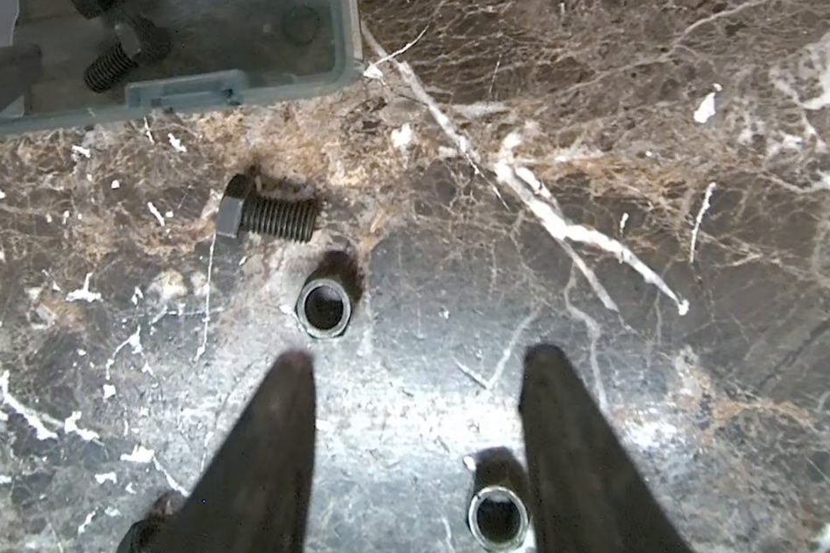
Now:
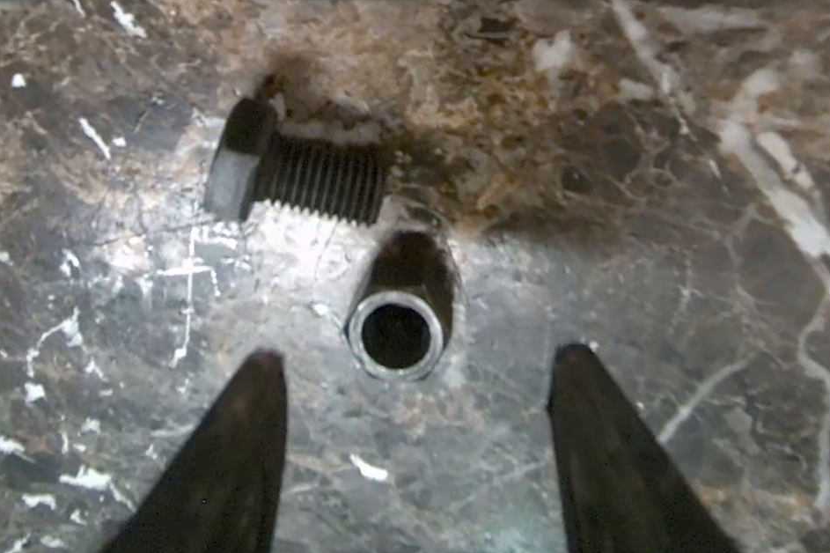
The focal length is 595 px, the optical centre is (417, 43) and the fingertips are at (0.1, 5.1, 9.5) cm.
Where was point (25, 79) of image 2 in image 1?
[119, 183]
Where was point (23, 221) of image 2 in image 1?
[111, 271]
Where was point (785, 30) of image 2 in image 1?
[518, 111]
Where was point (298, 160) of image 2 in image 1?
[266, 204]
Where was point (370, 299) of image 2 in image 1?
[307, 286]
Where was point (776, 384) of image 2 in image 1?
[557, 326]
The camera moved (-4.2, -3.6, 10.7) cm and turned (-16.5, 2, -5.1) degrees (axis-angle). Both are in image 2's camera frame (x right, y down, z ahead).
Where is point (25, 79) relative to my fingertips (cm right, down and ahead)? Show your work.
Match in image 1: (119, 183)
Lens distortion: small, but non-square pixels can throw off triangulation
Depth: about 13.4 cm
Right of the camera = (x - centre x) * depth / focal length = (25 - 417) * 13.4 / 595 = -8.8 cm
Down from the camera = (y - centre y) * depth / focal length = (79 - 43) * 13.4 / 595 = 0.8 cm
Offset = (right, down, depth) - fingertips = (-8.8, 0.8, 13.4) - (0.1, 5.1, 9.5) = (-8.9, -4.3, 3.9) cm
Between the fingers? no
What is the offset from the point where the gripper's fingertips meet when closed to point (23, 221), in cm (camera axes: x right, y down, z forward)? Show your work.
Match in image 1: (111, 271)
Lens distortion: small, but non-square pixels can throw off triangulation
Depth: about 14.0 cm
Right of the camera: about -9.3 cm
Down from the camera: about 3.9 cm
Offset = (right, down, depth) - fingertips = (-9.3, 3.9, 14.0) - (0.1, 5.1, 9.5) = (-9.4, -1.2, 4.5) cm
Between the fingers? no
